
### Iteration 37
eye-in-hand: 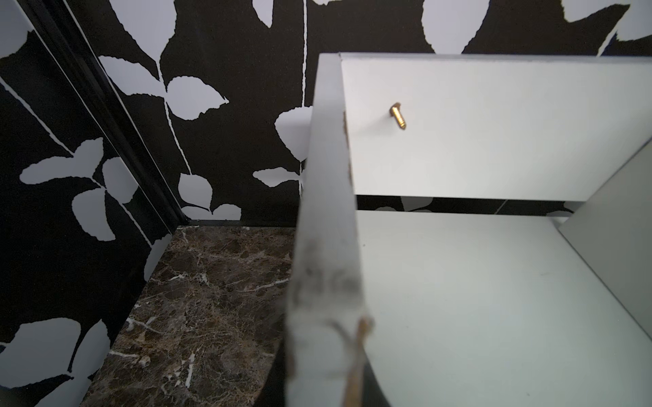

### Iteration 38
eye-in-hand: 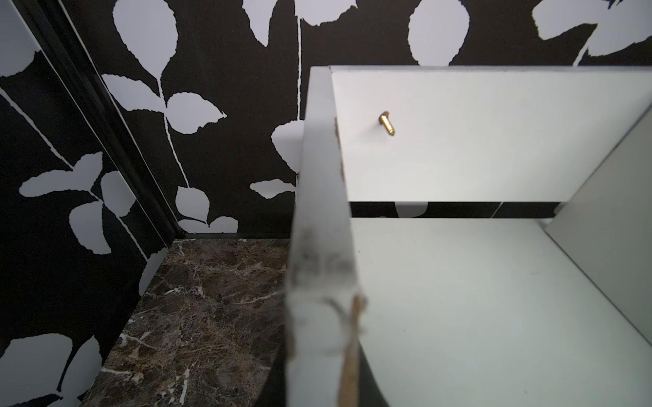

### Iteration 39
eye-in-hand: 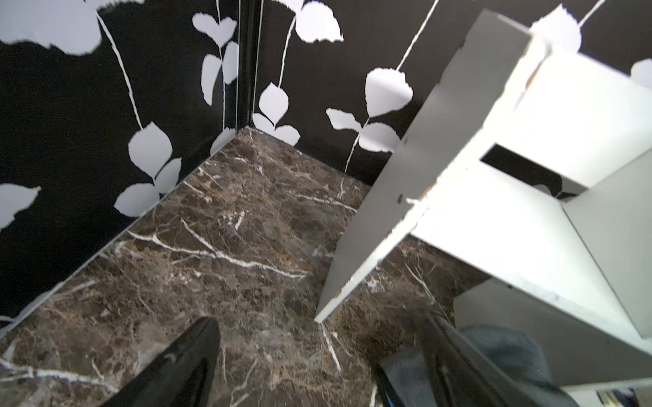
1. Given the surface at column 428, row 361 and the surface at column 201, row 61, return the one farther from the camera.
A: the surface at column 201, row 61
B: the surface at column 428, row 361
A
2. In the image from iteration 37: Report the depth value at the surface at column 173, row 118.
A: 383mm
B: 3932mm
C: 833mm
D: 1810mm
A
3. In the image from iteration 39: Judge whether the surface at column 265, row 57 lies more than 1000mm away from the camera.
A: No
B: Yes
A
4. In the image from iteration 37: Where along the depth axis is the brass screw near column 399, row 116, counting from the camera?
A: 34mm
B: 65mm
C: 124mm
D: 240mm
C
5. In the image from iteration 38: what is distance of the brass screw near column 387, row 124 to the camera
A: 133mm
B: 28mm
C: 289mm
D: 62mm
A
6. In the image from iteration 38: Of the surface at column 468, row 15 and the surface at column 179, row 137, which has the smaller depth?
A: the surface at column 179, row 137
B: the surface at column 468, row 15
B
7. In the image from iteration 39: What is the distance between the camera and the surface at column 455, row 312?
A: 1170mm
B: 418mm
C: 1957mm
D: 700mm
B
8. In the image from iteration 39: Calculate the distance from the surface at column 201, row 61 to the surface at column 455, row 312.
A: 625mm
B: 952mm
A
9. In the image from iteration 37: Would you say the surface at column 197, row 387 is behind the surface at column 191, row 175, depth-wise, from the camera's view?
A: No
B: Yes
A
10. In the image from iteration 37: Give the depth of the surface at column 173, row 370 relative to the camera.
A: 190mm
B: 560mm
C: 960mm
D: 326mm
D
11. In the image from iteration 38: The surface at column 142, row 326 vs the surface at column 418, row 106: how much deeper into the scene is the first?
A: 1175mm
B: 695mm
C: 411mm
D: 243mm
D
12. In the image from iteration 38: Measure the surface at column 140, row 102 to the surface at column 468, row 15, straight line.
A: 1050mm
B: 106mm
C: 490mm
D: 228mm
C
